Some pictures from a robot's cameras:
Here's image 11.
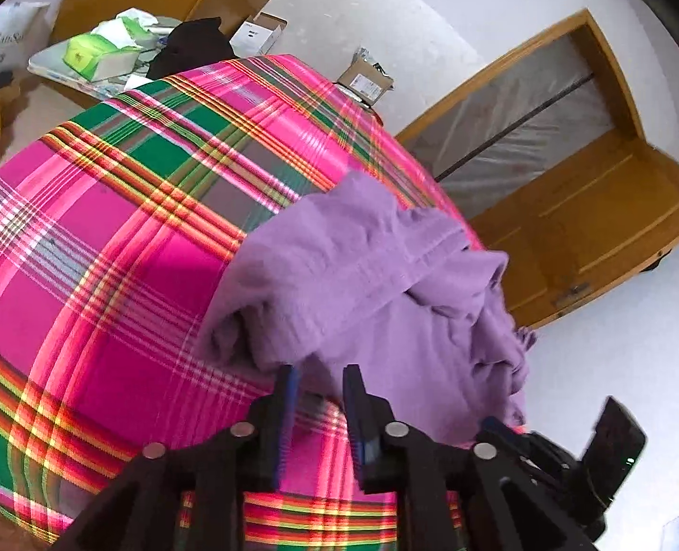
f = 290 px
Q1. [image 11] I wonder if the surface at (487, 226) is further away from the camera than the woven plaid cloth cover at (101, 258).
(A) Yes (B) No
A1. A

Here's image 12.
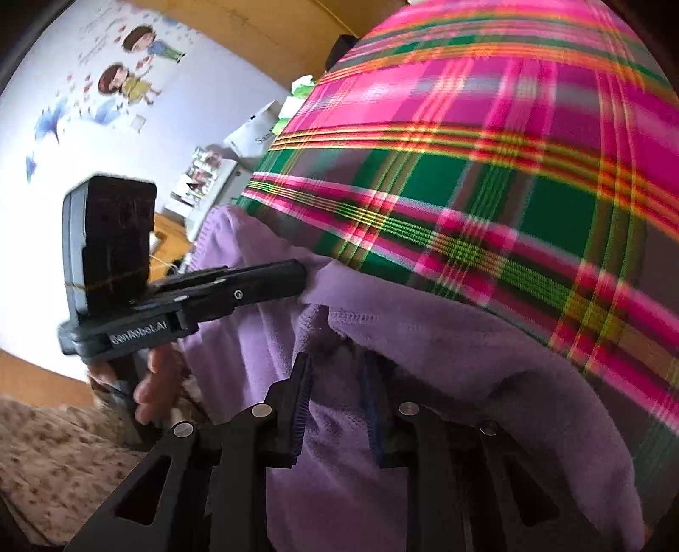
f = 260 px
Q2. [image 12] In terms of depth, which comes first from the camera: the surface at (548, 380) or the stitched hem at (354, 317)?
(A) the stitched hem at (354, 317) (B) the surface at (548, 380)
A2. B

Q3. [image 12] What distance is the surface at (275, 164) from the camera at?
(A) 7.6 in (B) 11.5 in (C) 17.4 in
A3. B

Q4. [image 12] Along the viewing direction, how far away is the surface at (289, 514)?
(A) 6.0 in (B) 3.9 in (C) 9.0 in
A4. B

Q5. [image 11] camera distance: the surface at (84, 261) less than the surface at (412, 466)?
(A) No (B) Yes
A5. A

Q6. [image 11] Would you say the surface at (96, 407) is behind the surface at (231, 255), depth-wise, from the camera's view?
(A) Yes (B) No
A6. B

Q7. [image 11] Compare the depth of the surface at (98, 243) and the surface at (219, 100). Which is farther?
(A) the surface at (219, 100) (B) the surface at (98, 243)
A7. A

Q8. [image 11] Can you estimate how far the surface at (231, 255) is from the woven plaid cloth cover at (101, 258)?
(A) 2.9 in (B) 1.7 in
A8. A

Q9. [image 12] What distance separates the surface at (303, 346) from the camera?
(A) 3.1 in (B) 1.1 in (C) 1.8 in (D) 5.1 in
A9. D

